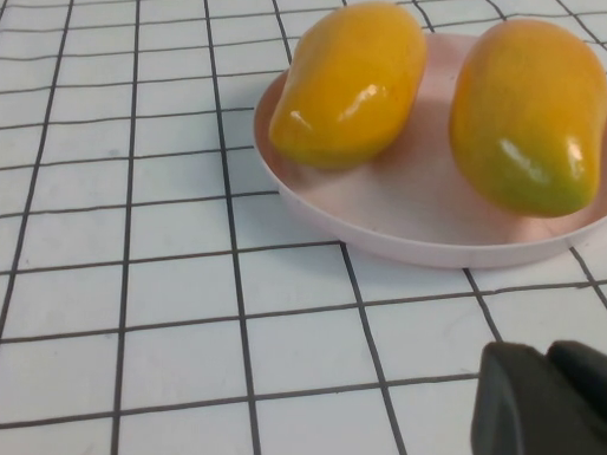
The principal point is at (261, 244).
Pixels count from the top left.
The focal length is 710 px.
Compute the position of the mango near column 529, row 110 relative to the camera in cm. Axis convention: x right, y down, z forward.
10.7, -5.3, 28.5
